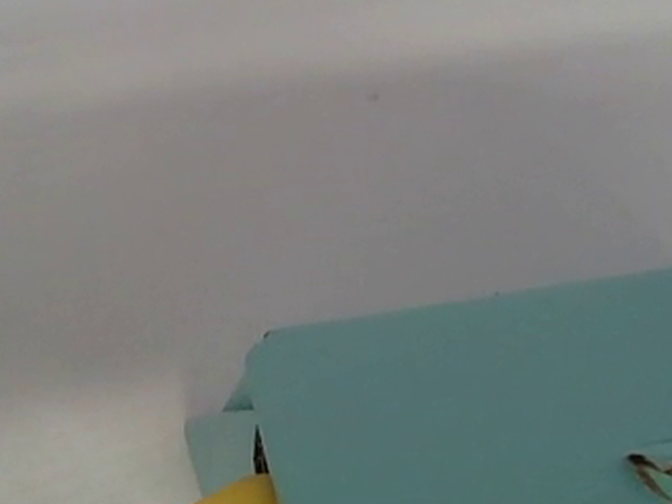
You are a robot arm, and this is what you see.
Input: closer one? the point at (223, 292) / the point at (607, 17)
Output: The point at (223, 292) is in front.
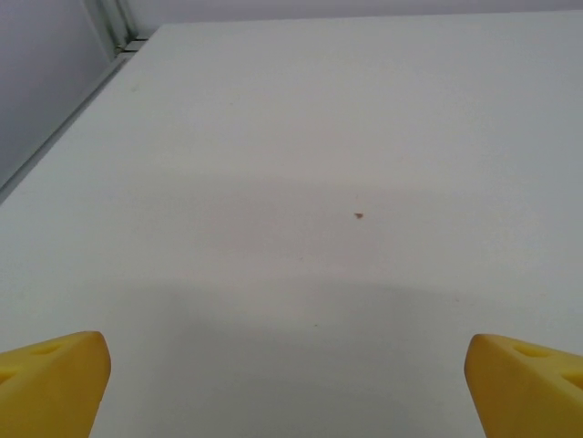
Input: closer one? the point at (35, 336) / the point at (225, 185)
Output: The point at (35, 336) is in front.
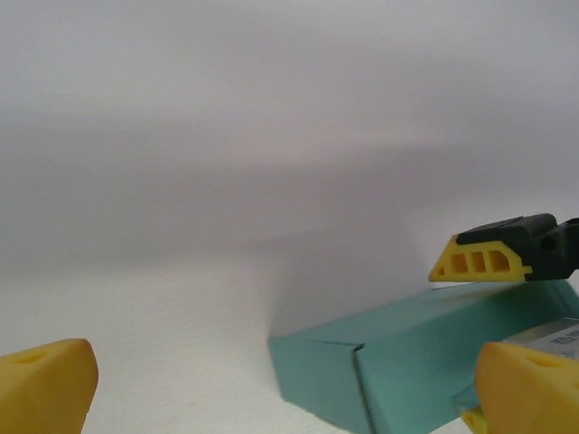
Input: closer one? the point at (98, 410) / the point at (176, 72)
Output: The point at (98, 410) is in front.
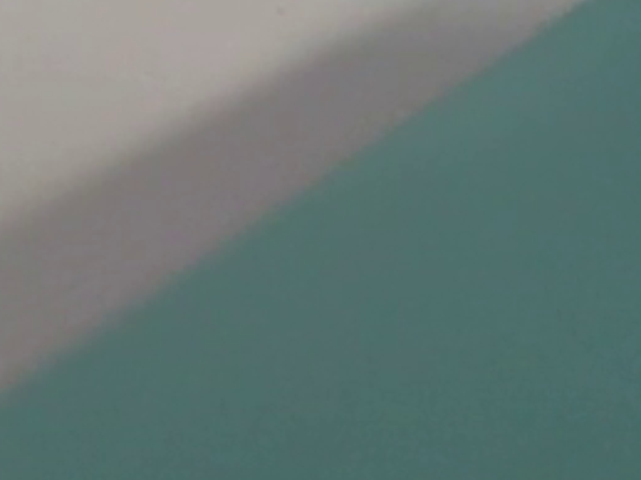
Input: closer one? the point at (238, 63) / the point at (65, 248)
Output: The point at (65, 248) is in front.
